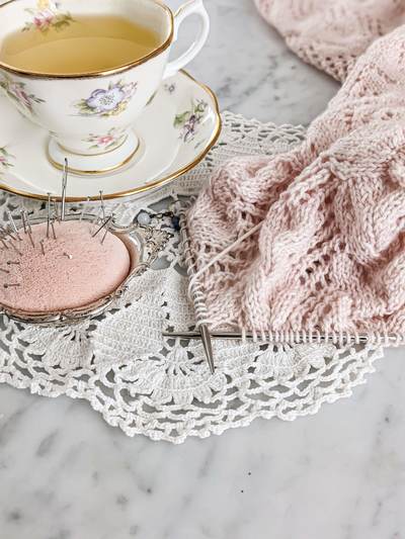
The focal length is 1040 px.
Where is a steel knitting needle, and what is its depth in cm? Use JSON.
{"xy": [280, 339], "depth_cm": 48.8}
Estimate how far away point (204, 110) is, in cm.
59.4
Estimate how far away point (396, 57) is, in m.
0.603
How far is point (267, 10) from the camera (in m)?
0.717
